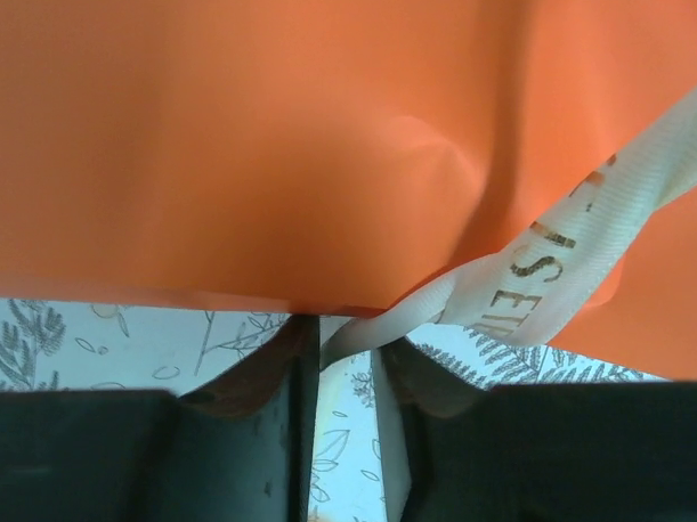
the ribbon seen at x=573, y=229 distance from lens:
128 mm.
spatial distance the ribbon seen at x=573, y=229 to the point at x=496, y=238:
26 mm.
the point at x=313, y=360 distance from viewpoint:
95 mm.
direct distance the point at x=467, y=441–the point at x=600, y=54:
144 mm.
